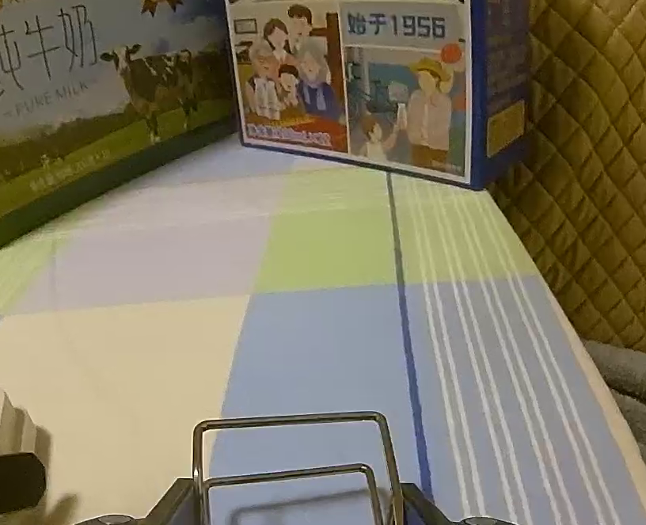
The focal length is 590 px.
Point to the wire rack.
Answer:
(298,469)

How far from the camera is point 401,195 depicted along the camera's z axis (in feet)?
1.30

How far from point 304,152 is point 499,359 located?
28.1 centimetres

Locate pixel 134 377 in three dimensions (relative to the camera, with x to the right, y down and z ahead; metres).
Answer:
(-0.083, 0.049, 0.247)

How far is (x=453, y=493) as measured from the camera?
18.2 cm

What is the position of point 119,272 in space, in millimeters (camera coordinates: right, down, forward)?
(-119, 4, 333)

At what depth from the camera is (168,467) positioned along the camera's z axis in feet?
0.66

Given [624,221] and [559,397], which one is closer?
[559,397]

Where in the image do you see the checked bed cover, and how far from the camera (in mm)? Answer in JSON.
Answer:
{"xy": [156, 344], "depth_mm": 267}

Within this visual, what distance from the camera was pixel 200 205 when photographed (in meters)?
0.41

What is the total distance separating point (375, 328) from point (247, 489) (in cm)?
10.3

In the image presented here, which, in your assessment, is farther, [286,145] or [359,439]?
[286,145]

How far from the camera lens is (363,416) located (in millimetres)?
216

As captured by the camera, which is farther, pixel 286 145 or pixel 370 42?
pixel 286 145

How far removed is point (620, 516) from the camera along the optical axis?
0.539 ft

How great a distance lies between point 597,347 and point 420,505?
1.654 feet

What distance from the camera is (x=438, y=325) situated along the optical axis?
265mm

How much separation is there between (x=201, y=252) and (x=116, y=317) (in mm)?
72

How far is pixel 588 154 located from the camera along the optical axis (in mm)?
479
